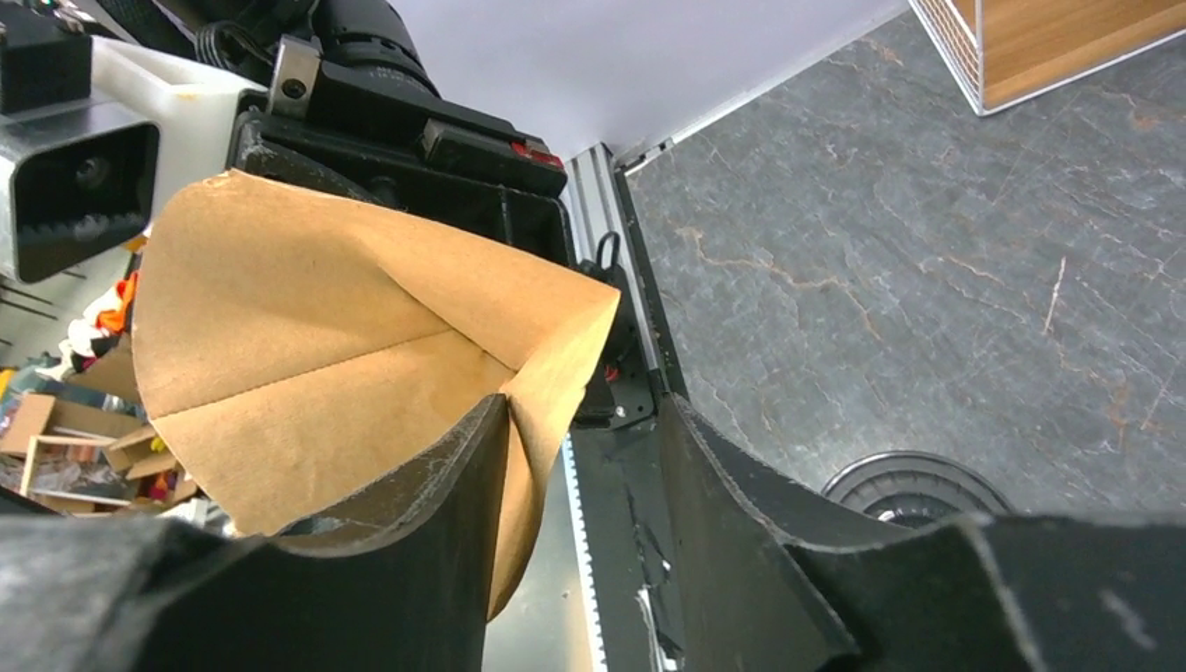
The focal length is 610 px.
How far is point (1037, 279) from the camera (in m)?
0.49
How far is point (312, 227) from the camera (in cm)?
15.0
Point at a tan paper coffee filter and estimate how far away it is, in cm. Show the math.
Location: (339, 318)
Edge pixels: (134, 309), (557, 449)
Span in pixels = √((557 − 134)² + (449 − 309)²) = 446 px
True span ≈ 10.7 cm
Depth = focal length × true span ÷ span in pixels = 610 × 10.7 ÷ 446 = 14.6 cm
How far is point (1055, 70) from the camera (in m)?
0.54
